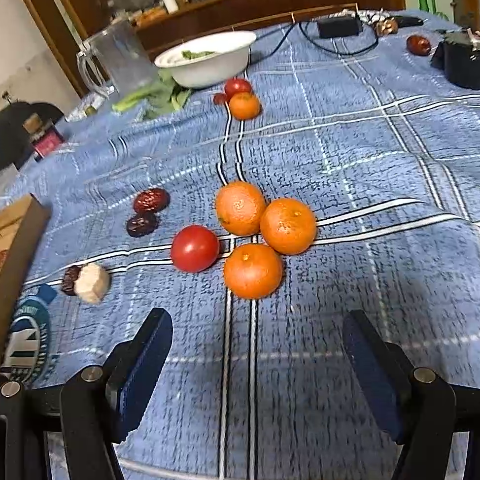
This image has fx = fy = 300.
Moving the white bowl near x=206, y=57 over to the lone date requires a horizontal shift in the frame to the right.
In this photo, the way the lone date must go, left or right, to reach the red tomato near x=194, y=248 is left.
The answer for where the red tomato near x=194, y=248 is vertically in the image relative to the white bowl near x=206, y=57 is down.
In image terms, the vertical direction the lone date must move to reach the red tomato near x=194, y=248 is down.
depth from camera, the red tomato near x=194, y=248 vs the white bowl near x=206, y=57: closer
Camera depth of the red tomato near x=194, y=248 relative to the lone date: closer.
